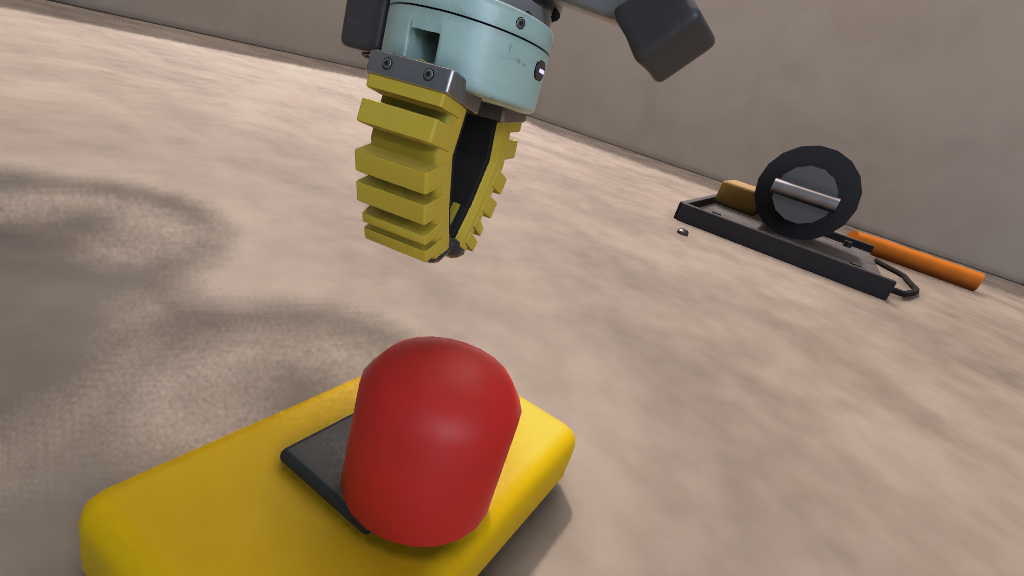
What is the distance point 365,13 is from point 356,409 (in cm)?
16.8

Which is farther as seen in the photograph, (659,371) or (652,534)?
(659,371)

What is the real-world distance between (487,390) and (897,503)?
1.403 ft

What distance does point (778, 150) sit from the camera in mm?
2827

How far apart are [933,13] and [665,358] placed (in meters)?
2.922

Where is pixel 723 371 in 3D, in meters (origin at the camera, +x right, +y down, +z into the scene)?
(0.239, 0.094, 0.574)

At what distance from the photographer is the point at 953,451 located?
55.1 cm

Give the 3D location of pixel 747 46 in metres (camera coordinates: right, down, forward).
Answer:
(1.303, -1.337, 2.807)

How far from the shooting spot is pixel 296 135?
104.7 cm

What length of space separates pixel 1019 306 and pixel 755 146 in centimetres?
148.2

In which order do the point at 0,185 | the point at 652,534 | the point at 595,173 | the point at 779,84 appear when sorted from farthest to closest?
the point at 779,84 → the point at 595,173 → the point at 0,185 → the point at 652,534

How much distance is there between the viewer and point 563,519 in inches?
12.23

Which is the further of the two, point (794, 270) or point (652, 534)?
point (794, 270)

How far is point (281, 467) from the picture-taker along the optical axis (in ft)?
0.762

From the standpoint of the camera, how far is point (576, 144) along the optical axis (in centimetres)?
262.7

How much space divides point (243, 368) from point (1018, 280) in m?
3.324

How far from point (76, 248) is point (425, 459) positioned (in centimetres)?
43.1

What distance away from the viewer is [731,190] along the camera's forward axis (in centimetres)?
169.7

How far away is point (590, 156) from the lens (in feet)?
7.483

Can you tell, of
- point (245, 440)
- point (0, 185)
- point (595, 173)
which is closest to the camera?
point (245, 440)

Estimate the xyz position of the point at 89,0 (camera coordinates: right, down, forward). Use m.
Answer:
(-1.688, -1.149, 2.027)

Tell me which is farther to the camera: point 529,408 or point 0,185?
point 0,185

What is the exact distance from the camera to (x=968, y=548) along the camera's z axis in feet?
1.309
